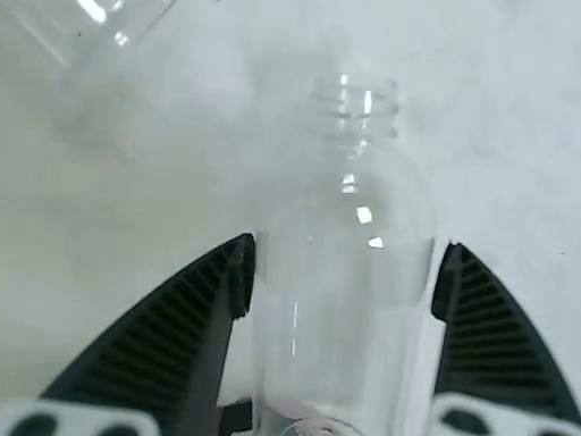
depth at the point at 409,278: 6 in
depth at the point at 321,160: 6 in
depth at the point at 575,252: 6 in
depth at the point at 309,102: 5 in
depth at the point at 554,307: 6 in
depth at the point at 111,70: 5 in
